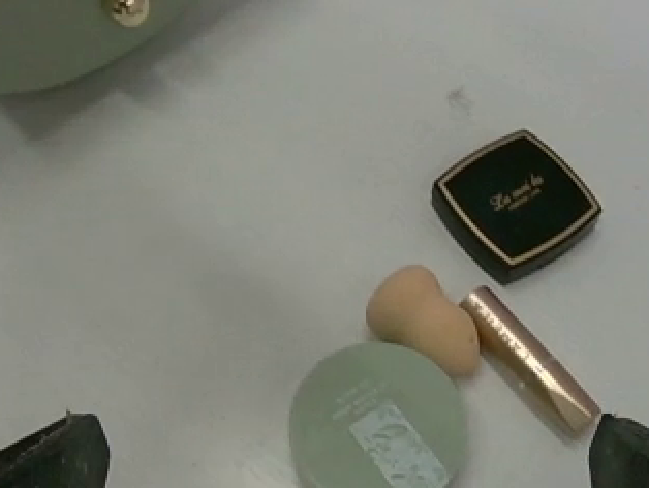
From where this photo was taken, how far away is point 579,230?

39.8 cm

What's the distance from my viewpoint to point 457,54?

47.8 cm

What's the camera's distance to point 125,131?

45.3 cm

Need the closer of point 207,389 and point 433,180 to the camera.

point 207,389

